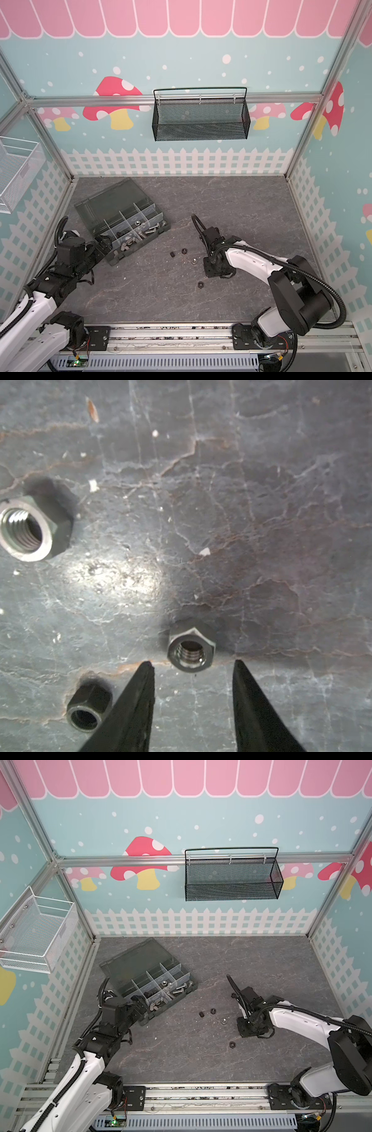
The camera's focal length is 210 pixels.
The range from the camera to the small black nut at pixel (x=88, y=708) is 11.0 cm.
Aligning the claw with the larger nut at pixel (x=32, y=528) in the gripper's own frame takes 7.0 cm left and 5.6 cm up.
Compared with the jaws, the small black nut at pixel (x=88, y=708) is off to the left.
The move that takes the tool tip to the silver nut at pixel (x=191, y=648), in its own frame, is 0.0 cm right, 0.3 cm up and 1.2 cm forward.
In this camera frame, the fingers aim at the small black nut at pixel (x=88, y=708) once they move down.
